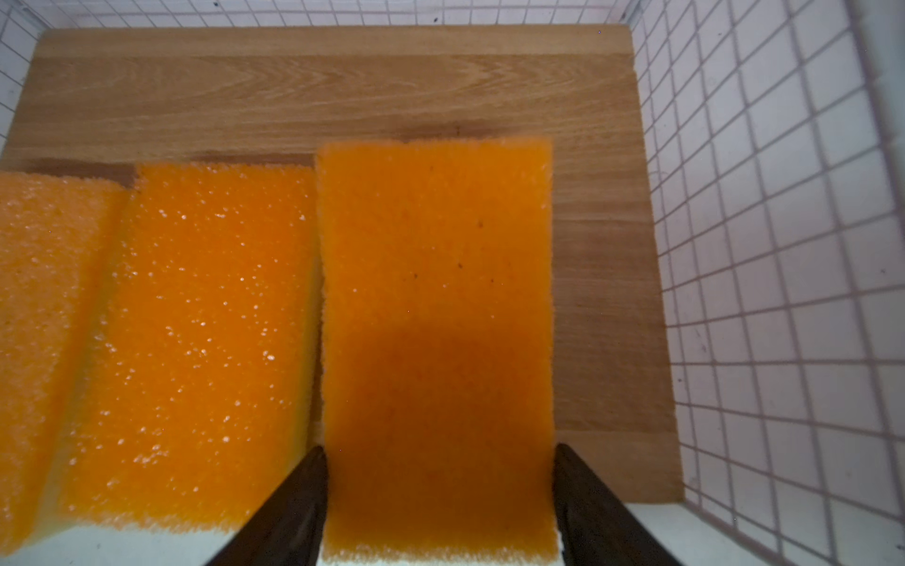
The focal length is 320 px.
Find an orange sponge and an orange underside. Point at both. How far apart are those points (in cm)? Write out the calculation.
Orange sponge: at (438, 303), depth ≈ 8.4 cm
Orange underside: at (190, 421), depth ≈ 9.8 cm
Offset across the image ≈ 8.4 cm
Depth offset = 9.8 - 8.4 = 1.4 cm
Distance = sqrt(offset across the image^2 + depth offset^2) = sqrt(8.4^2 + 1.4^2) = 8.5 cm
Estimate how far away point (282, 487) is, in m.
0.076
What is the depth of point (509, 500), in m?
0.084
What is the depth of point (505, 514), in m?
0.083
